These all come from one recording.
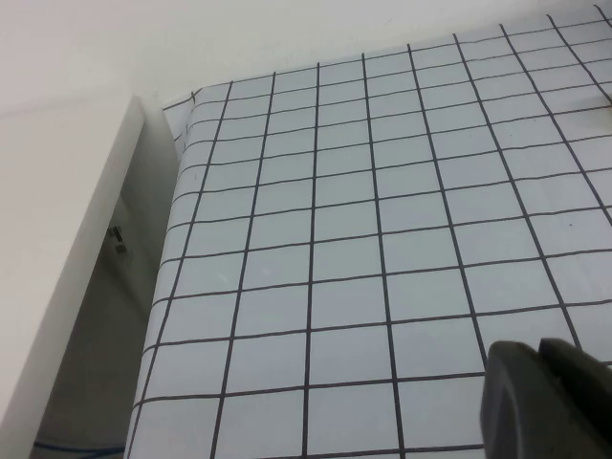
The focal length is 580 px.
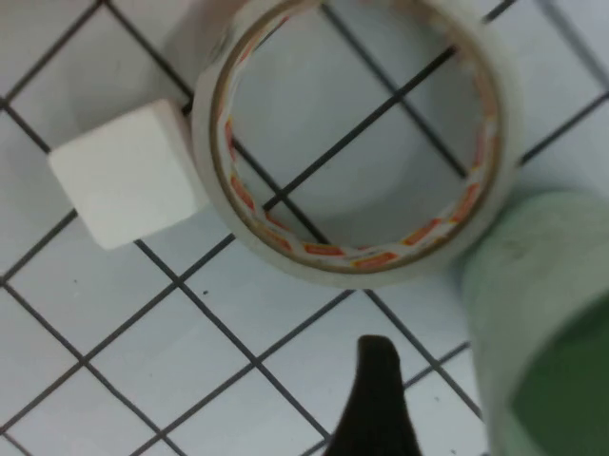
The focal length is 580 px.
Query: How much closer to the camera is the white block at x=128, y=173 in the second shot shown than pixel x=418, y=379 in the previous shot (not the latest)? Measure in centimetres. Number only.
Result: 15.8
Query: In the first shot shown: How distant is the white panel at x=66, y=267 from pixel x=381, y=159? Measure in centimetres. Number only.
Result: 26.0
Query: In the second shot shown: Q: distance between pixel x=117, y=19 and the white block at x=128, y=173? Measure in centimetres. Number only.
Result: 5.3
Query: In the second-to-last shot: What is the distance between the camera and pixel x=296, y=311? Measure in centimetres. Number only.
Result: 37.8
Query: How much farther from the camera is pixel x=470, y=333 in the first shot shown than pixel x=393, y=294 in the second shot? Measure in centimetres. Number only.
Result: 13.6
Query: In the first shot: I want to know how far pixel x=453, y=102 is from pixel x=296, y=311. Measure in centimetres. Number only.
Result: 26.5
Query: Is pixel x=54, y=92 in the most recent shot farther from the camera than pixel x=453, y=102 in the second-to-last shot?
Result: no
